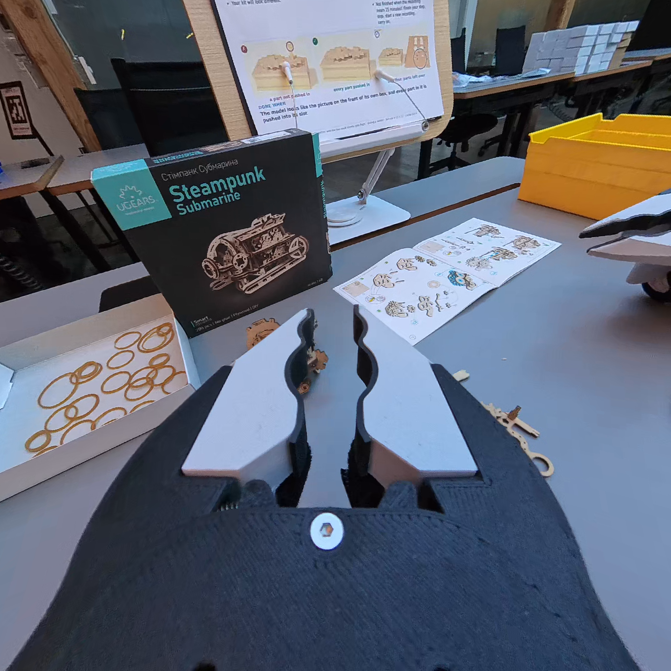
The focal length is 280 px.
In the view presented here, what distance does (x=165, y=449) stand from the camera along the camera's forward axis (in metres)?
0.068

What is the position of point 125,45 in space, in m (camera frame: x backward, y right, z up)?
(-2.708, -2.019, 2.785)

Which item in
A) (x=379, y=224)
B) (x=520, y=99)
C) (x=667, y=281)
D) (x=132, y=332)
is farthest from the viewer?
(x=520, y=99)

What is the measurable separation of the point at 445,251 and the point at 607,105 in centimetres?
439.3

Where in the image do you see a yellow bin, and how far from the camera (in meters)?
[595, 170], 0.415 meters

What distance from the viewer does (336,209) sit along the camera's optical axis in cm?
55.2

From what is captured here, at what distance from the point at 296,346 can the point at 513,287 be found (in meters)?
0.341

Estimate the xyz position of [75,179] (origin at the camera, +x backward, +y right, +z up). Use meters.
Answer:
(-1.184, -1.094, 0.655)

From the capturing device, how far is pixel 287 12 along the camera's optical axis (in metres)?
0.316

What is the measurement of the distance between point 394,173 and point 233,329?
362.2 cm

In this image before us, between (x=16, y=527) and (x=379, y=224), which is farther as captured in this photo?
(x=379, y=224)

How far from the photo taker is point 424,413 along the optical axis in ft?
0.253

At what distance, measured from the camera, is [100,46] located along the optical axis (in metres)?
2.640

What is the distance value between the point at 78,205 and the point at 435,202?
4.244 meters

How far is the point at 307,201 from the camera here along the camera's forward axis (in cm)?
30.8

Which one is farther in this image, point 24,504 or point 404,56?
point 404,56

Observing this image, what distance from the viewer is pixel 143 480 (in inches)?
2.44

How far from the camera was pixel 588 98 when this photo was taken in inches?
110.30

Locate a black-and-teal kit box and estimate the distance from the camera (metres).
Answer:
(221, 232), 0.280 metres
